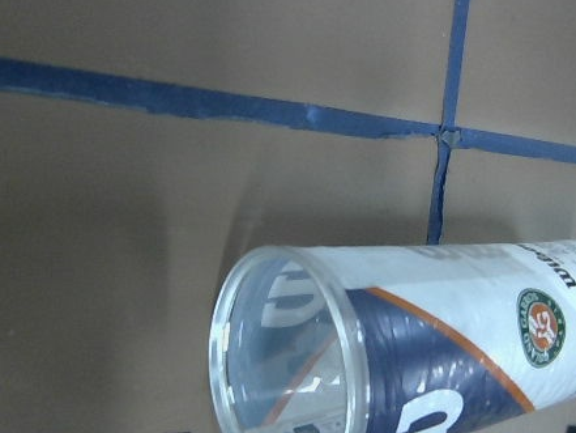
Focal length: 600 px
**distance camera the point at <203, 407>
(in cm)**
21.9

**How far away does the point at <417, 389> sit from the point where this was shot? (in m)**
0.175

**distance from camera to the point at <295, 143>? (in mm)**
227

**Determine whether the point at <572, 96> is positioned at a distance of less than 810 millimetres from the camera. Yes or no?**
yes

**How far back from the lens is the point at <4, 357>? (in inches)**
7.0

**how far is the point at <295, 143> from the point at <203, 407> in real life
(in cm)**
10.2

